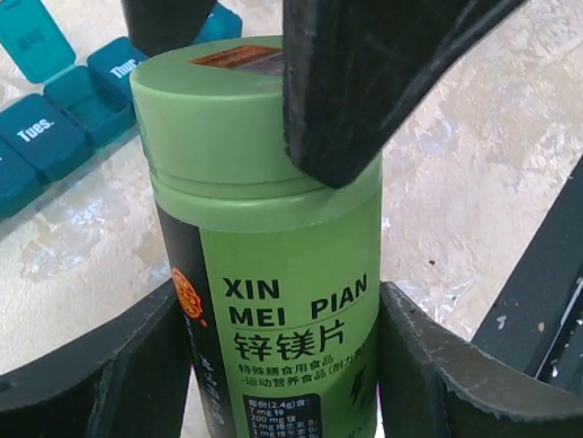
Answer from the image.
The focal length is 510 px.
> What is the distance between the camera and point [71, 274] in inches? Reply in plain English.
The depth is 9.6 inches.
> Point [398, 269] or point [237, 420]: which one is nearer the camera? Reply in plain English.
Point [237, 420] is closer.
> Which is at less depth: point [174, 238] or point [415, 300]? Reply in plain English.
Point [174, 238], by the look of it.
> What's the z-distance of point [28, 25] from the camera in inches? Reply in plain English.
Roughly 9.9 inches.
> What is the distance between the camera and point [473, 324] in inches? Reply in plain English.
It's 10.2 inches away.
